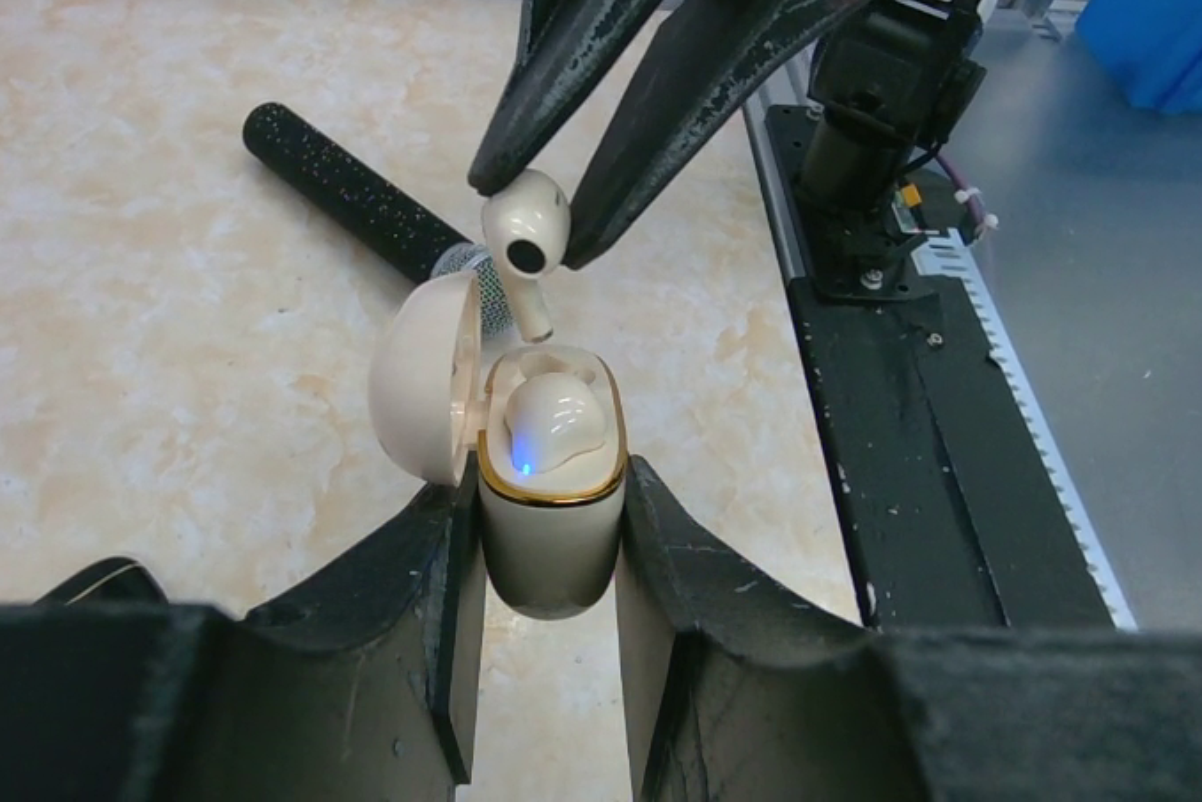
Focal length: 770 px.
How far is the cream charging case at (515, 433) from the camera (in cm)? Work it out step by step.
Actual size ≈ 4.8 cm
Endpoints: (408, 299), (614, 557)
Size in the image = √((614 − 408)² + (557 − 299)²) = 330 px
Depth = focal length × actual size / size in the image = 770 × 4.8 / 330 = 11.2 cm
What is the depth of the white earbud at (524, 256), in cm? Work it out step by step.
Actual size ≈ 1.1 cm
Endpoints: (491, 256), (562, 256)
Size in the image = 562 − 491 = 71 px
Depth = focal length × actual size / size in the image = 770 × 1.1 / 71 = 11.9 cm
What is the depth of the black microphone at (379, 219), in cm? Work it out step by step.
Actual size ≈ 3.8 cm
Endpoints: (363, 242), (401, 190)
Size in the image = √((401 − 363)² + (242 − 190)²) = 64 px
Depth = focal length × actual size / size in the image = 770 × 3.8 / 64 = 45.7 cm
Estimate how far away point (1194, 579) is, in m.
0.379
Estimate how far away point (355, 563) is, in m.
0.092
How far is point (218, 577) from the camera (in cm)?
34.6
